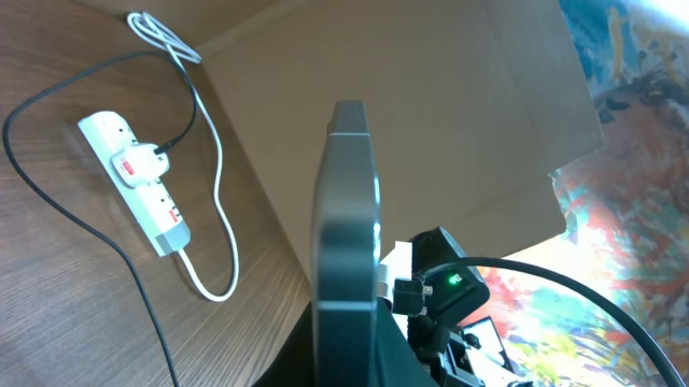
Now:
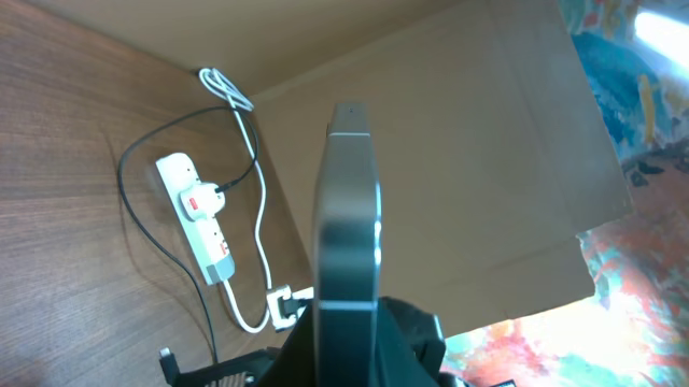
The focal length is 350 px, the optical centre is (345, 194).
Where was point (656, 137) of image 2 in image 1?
[623, 71]
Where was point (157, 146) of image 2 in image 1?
[78, 105]
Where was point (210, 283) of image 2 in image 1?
[162, 254]
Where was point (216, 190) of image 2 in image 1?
[156, 151]
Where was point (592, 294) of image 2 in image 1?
[563, 231]
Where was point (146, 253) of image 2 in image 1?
[76, 228]
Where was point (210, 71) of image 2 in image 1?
[140, 16]
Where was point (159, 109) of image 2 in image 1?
[76, 60]
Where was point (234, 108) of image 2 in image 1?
[176, 59]
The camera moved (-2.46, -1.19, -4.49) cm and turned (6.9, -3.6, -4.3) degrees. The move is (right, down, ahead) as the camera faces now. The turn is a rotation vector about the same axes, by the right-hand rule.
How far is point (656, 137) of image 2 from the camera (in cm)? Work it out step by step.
Same point in image 1: (623, 71)
Lens distortion: small
Without the rotation = (623, 71) rotated by (-6.9, 3.6, 4.3) degrees = (658, 133)
Parallax in y = 133 − 137 = -4 px, too small to triangulate
Depth ≈ 198.5 cm
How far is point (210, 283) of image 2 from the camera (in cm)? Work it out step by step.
Same point in image 1: (162, 254)
Lens distortion: small
Without the rotation = (162, 254) rotated by (-6.9, 3.6, 4.3) degrees = (179, 283)
Parallax in x = 179 − 210 = -31 px
Pixels from centre = 179 − 345 = -166 px
Depth = (focal length × move right − pixels from centre × move ahead) / parallax = (350 × (-2.46) − (-166) × (-4.49)) / (-31) = (-861 − 745.34) / (-31) = -1606.34 / (-31) = 51.8 cm
